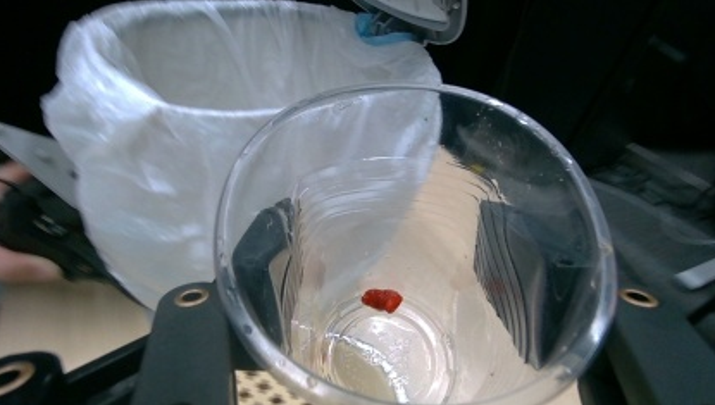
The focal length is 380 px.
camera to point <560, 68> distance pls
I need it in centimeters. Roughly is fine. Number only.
149
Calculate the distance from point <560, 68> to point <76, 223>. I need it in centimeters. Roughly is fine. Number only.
167
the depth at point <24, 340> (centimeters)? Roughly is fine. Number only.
31
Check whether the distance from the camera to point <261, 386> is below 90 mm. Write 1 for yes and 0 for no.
0
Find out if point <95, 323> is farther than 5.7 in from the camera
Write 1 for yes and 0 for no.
1
